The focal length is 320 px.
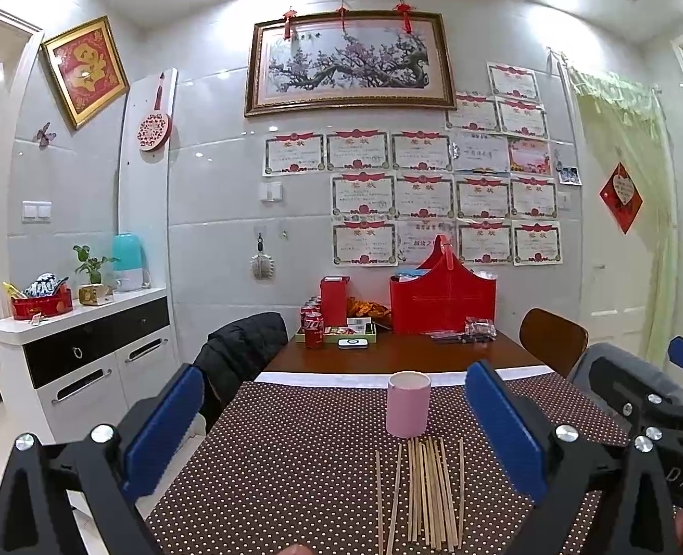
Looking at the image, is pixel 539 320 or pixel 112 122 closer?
pixel 539 320

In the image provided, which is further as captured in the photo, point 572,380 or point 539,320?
point 539,320

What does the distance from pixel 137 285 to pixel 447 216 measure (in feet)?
4.922

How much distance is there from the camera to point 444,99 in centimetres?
123.8

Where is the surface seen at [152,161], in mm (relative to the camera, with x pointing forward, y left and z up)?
(1360, 965, 596)

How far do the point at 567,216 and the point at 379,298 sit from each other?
3.365 feet

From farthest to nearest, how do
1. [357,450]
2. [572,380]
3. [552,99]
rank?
[552,99]
[572,380]
[357,450]

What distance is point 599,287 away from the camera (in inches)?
53.47

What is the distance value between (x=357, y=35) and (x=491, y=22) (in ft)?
2.483

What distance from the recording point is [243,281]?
4.692 feet

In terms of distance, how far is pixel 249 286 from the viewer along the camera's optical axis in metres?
1.430

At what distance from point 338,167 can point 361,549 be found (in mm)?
1323

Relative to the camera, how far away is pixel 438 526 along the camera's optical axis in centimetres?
31.7

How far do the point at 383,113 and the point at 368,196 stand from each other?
394 mm

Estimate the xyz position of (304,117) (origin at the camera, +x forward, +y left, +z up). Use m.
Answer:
(1.317, 0.165, 0.724)

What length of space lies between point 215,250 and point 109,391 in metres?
0.807

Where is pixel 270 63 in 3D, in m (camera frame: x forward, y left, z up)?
(1.279, 0.338, 1.037)

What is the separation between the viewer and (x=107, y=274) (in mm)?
1234

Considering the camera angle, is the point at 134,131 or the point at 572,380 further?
the point at 134,131

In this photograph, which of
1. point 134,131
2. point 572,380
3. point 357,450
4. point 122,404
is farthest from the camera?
point 134,131

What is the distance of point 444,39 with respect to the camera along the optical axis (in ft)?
3.882

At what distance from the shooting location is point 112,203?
137.0 centimetres

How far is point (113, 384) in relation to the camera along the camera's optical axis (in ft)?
3.249
